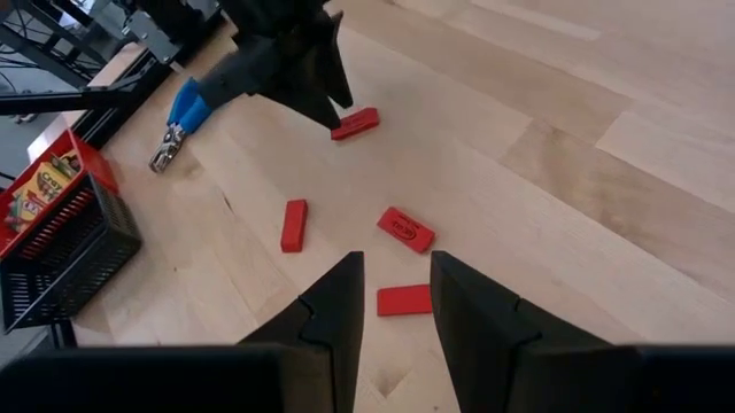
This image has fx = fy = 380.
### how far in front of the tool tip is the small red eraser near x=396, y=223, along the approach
Along where the gripper points, the separation between its tips and the small red eraser near x=396, y=223 is 18.5 cm.

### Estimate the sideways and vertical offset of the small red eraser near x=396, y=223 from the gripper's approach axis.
The alignment correction needed for the small red eraser near x=396, y=223 in the gripper's frame is 1.5 cm to the right and 6.5 cm down.

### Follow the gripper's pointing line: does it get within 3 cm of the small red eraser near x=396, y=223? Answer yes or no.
no

